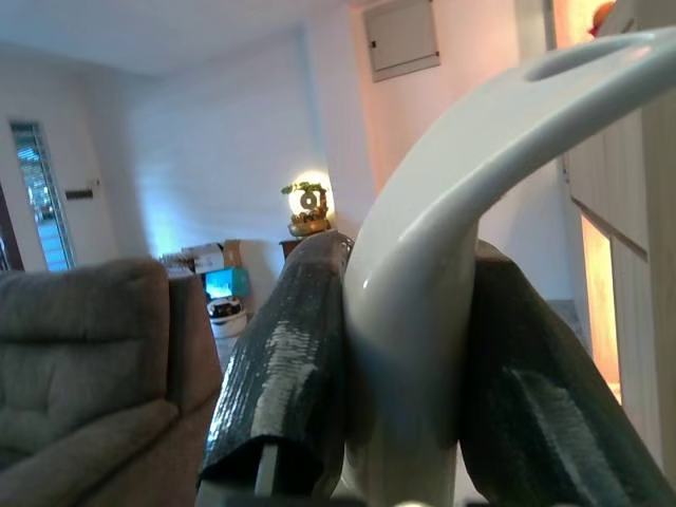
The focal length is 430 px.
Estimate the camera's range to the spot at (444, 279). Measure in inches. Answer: 2.2 inches
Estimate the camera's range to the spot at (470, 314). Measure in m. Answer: 0.065 metres
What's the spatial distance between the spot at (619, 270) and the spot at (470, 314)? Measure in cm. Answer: 132.3 centimetres
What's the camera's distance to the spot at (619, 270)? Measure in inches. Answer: 45.6 inches
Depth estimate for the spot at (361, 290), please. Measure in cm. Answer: 6.0 centimetres
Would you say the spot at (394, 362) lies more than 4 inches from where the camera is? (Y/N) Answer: N
